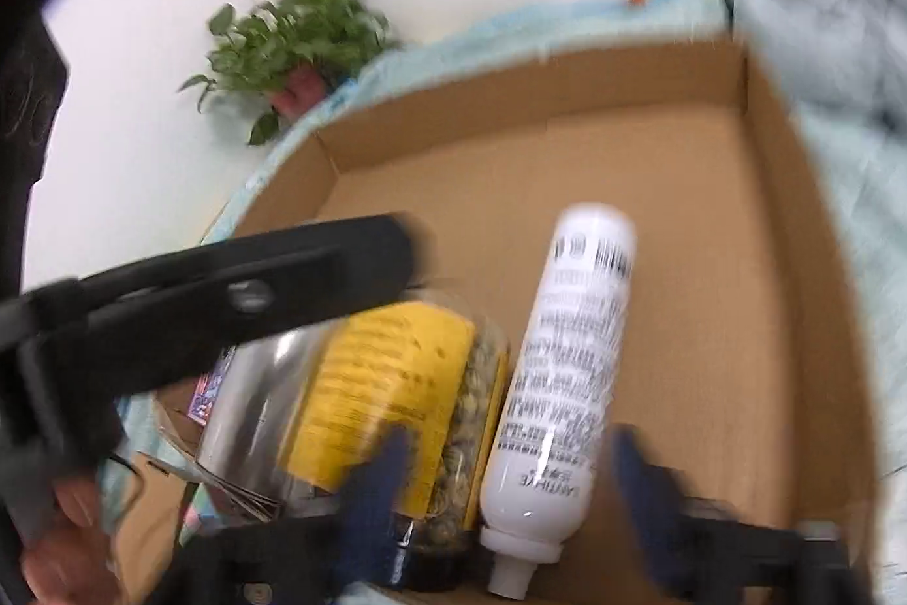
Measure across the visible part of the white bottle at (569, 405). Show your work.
Actual size ≈ 4.0 cm
Opposite edges: (509, 389), (606, 415)
Apparent size = √((606 − 509)² + (415 − 389)²) = 100 px
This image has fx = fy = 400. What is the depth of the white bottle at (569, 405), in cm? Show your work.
Depth = focal length × actual size ÷ apparent size = 400 × 4.0 ÷ 100 = 16.0 cm
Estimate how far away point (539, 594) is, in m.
0.144
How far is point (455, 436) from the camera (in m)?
0.147
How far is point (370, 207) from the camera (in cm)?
36.9
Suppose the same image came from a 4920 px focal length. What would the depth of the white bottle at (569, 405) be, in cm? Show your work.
Depth = focal length × actual size ÷ apparent size = 4920 × 4.0 ÷ 100 = 196.8 cm
